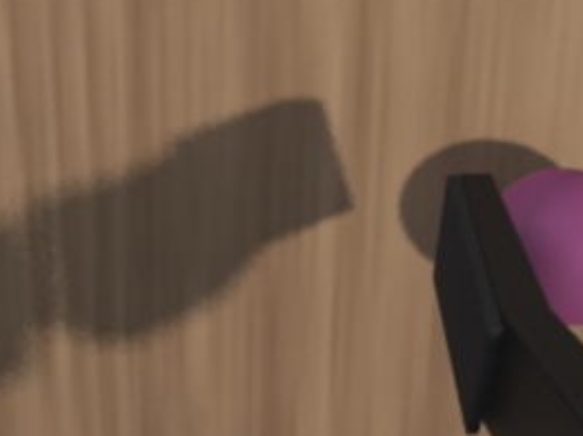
I need the actual distance from the surface at (497, 14) to the ball at (579, 241), not the on-screen one. Reply in plain English.
Close to 45 mm.
The ball at (579, 241) — depth? Reply in plain English.
Its depth is about 144 mm.
What's the camera depth reading for the surface at (299, 274)? Reply in plain English.
It's roughly 175 mm from the lens.
depth from camera for the surface at (497, 14)
Reply in plain English.
Its depth is about 157 mm.
